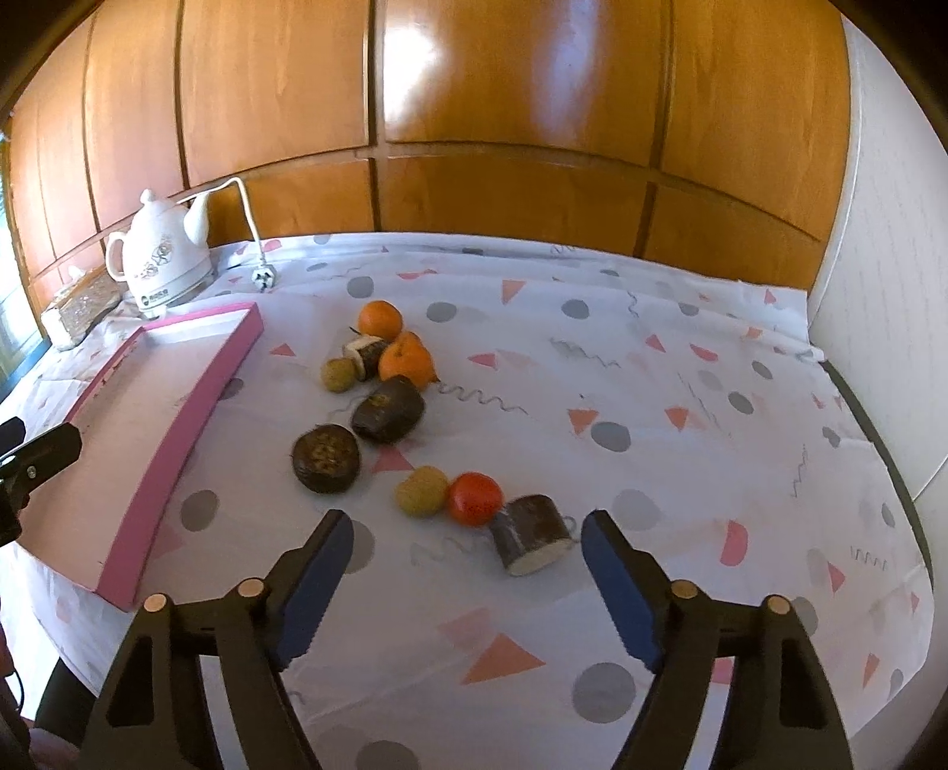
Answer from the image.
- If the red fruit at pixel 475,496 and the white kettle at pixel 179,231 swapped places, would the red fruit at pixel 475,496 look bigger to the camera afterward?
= no
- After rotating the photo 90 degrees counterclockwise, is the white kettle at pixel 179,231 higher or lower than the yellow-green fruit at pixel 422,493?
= lower
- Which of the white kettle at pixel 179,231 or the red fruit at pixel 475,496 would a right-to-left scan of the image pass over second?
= the white kettle
